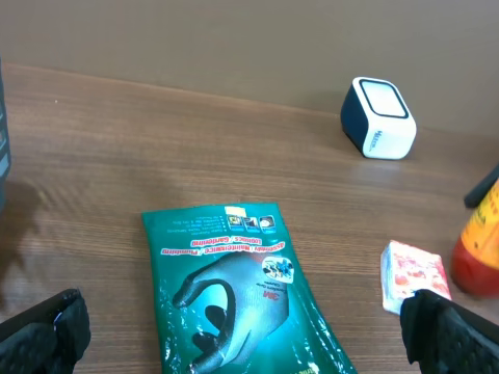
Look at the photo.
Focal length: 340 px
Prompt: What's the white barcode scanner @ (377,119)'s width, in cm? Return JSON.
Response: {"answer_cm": 12}

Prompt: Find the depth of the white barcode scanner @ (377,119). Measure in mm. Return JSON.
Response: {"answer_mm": 506}

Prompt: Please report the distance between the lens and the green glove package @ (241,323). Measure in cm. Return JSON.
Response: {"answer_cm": 24}

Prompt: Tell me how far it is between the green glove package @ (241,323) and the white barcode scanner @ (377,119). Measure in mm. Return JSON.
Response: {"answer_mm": 384}

